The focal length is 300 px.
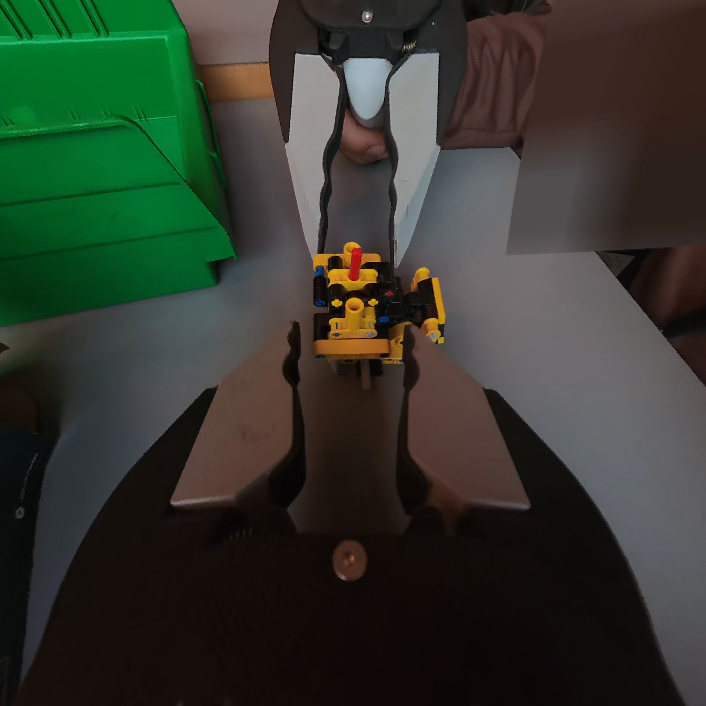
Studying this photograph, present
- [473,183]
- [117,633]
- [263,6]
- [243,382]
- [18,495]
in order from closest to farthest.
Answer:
[117,633] < [243,382] < [18,495] < [473,183] < [263,6]

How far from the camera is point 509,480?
0.218ft

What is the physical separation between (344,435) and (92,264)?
0.15 metres

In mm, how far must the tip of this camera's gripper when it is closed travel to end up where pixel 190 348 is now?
98

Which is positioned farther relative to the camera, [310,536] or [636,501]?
[636,501]

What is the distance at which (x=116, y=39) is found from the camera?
21.0 centimetres

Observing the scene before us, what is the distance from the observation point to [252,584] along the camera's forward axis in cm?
4.7

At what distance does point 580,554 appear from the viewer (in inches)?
2.13

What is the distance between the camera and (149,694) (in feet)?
0.12

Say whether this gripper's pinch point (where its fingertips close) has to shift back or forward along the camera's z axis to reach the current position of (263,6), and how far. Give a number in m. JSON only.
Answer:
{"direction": "forward", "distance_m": 0.149}

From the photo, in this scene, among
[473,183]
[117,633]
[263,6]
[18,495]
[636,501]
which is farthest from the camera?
[263,6]

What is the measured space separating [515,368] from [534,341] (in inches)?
1.04

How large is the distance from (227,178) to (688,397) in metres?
0.35

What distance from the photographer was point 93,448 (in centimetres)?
14.8

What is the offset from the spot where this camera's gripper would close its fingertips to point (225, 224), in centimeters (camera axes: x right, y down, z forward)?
(-6.8, -5.4, 0.7)

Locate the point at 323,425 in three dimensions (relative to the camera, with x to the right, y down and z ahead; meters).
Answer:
(-0.016, 0.039, 0.162)

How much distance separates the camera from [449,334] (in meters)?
0.19

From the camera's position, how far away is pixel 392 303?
144 mm

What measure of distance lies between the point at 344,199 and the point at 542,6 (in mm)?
603

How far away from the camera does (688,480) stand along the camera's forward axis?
0.16 metres

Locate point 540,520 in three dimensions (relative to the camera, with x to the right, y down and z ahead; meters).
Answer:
(0.038, 0.033, 0.059)

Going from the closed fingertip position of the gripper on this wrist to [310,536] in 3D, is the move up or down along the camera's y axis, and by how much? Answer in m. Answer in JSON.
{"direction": "down", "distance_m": 0.049}

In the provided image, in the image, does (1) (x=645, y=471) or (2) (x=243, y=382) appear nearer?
(2) (x=243, y=382)

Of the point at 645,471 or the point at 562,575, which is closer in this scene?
the point at 562,575

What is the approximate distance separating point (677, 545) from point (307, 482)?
19.0 cm

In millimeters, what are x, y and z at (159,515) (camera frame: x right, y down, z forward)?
(-39, 33, 60)

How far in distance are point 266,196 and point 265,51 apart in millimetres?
155
